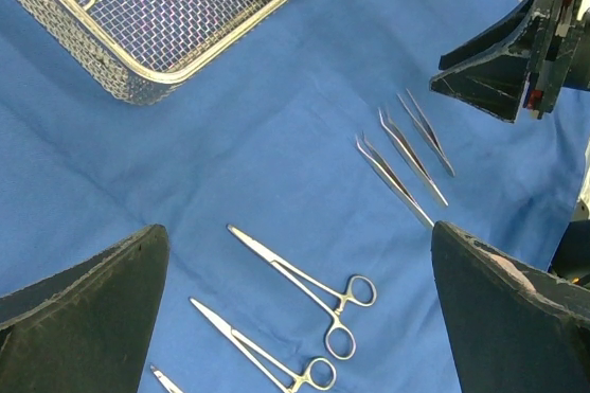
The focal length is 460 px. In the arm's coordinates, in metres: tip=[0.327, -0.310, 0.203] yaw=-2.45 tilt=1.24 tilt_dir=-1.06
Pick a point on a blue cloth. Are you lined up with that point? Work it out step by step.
Blue cloth: at (11, 170)
Where the gripper would land if lowered vertically: (169, 279)
Error right in the picture ≈ -0.101 m
Error up in the picture ≈ 0.060 m
Picture right, in the arm's axes = (cos(yaw), sin(yaw)) = (cos(-2.45), sin(-2.45)) = (-0.770, -0.638)
Picture up, in the arm's axes = (-sin(yaw), cos(yaw)) = (0.638, -0.770)
Move = error right × picture right + error up × picture up = -0.101 × (-0.770, -0.638) + 0.060 × (0.638, -0.770) = (0.116, 0.018) m
Target = tip + move = (0.327, -0.310) + (0.116, 0.018) = (0.443, -0.292) m
Length of the move = √(0.116² + 0.018²) = 0.117 m
Lined up (within 0.02 m)? 0.117 ≥ 0.02, so no
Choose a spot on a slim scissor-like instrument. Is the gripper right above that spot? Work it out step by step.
Slim scissor-like instrument: at (288, 270)
Where the gripper would land if lowered vertically: (169, 279)
Error right in the picture ≈ 0.091 m
Error up in the picture ≈ 0.011 m
Picture right, in the arm's axes = (cos(yaw), sin(yaw)) = (cos(-2.45), sin(-2.45)) = (-0.770, -0.638)
Picture up, in the arm's axes = (-sin(yaw), cos(yaw)) = (0.638, -0.770)
Move = error right × picture right + error up × picture up = 0.091 × (-0.770, -0.638) + 0.011 × (0.638, -0.770) = (-0.063, -0.067) m
Target = tip + move = (0.327, -0.310) + (-0.063, -0.067) = (0.264, -0.377) m
Length of the move = √((-0.063)² + (-0.067)²) = 0.092 m
Lined up (within 0.02 m)? 0.092 ≥ 0.02, so no
